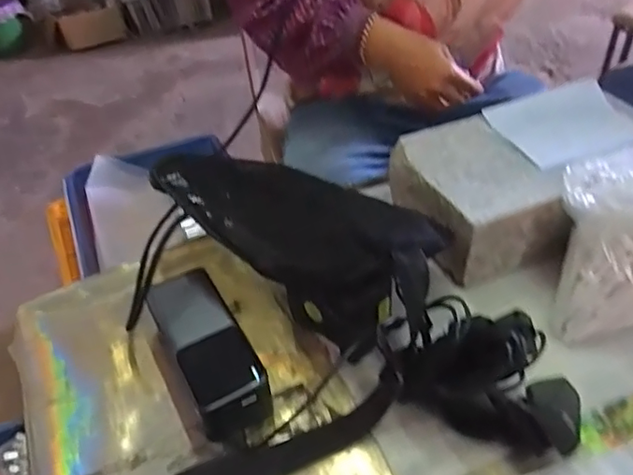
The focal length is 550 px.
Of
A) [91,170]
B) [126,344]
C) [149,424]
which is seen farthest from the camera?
[91,170]

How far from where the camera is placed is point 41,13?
2285 millimetres

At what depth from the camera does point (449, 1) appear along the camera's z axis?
27.78 inches

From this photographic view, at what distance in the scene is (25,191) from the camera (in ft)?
5.54

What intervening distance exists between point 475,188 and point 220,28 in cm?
199.9

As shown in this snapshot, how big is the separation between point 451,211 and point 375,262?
11.8cm

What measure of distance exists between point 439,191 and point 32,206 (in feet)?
4.57

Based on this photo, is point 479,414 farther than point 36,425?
No

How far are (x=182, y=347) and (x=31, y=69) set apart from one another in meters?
2.32

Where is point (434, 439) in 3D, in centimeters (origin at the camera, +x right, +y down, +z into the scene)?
(8.4, 14.3, 39.0)

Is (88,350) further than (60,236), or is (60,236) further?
(60,236)

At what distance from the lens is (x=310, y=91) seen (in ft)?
2.73

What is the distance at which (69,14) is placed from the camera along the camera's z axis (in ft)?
7.47

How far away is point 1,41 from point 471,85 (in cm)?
230.7

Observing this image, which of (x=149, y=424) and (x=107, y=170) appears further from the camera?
(x=107, y=170)

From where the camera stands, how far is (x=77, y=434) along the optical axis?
40.6 centimetres

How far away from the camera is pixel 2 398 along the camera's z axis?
104.7 cm

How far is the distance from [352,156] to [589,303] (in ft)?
1.27

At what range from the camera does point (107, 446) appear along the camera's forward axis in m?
0.40

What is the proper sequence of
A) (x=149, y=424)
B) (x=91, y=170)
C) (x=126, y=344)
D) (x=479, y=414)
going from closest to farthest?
(x=479, y=414), (x=149, y=424), (x=126, y=344), (x=91, y=170)

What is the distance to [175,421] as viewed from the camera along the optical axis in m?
0.41

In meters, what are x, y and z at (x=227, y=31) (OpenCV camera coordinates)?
(-0.356, -0.827, 2.202)

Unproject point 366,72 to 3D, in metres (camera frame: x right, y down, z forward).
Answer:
(0.072, -0.238, 0.792)
